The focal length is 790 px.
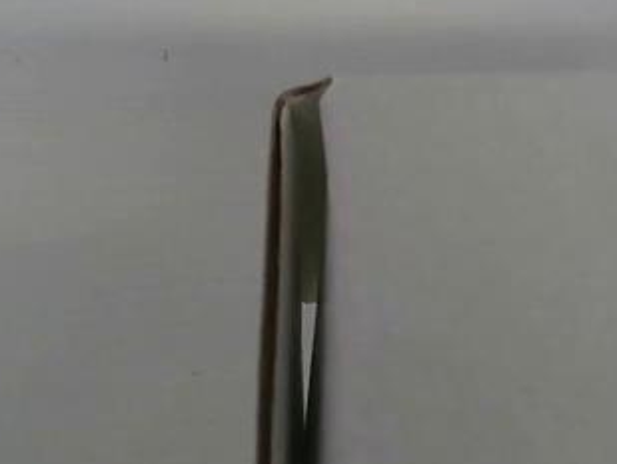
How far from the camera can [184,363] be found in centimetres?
19.3

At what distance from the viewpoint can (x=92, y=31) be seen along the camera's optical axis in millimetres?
229

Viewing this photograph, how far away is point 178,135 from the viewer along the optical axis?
0.222m

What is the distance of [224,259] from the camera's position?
209mm

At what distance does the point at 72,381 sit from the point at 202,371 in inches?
1.22

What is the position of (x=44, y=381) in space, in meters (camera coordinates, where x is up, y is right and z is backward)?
(-0.035, -0.062, -0.182)

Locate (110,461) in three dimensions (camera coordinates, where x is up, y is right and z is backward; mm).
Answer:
(-53, -46, -178)

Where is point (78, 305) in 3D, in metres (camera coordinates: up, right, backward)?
(-0.018, -0.057, -0.193)

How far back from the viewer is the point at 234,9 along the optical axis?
248 millimetres

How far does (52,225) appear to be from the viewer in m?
0.200

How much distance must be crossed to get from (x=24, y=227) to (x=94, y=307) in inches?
1.08

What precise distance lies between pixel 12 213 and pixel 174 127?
0.166ft

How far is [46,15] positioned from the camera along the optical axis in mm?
227

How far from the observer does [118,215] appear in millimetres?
206

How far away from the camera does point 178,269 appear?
0.204 m
